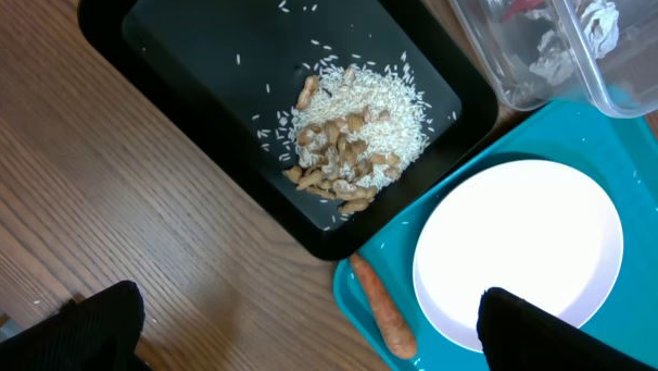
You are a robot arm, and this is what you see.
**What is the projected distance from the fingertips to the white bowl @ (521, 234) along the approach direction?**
19.5 centimetres

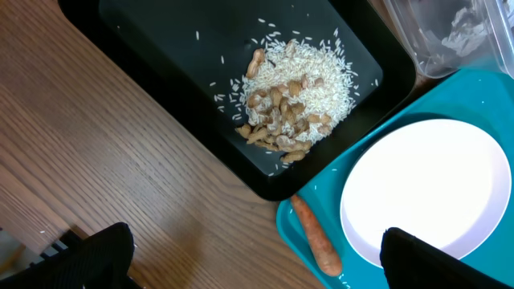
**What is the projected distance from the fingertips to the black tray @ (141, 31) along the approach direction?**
19.8 centimetres

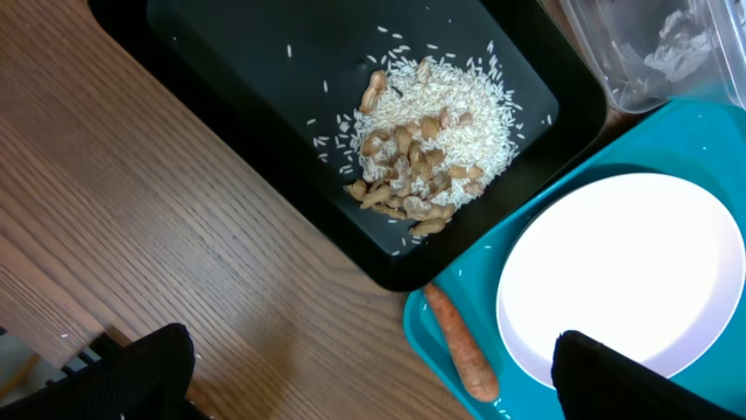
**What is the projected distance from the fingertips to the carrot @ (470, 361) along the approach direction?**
14.0 centimetres

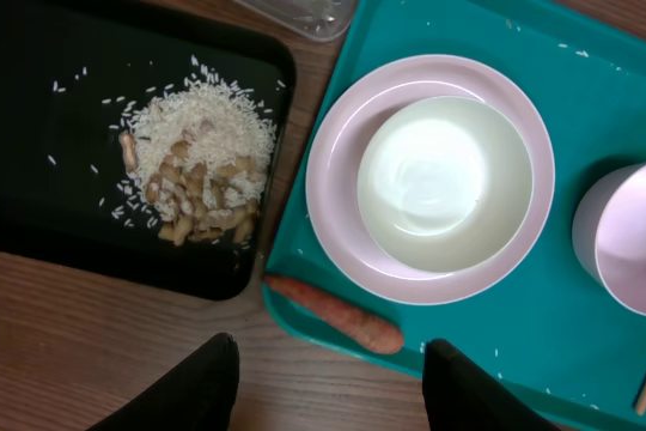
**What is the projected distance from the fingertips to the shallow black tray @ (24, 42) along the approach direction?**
23.8 centimetres

